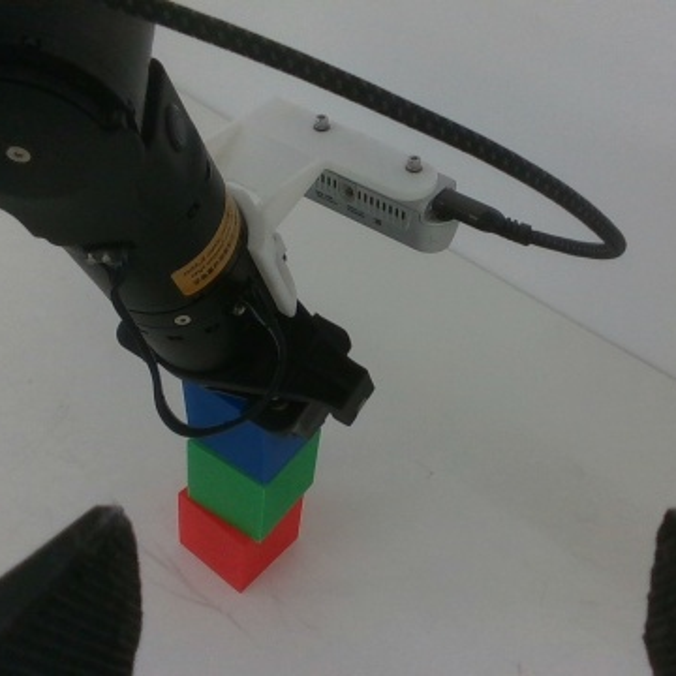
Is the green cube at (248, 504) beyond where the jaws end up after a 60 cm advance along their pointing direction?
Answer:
No
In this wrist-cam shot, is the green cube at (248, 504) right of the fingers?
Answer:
No
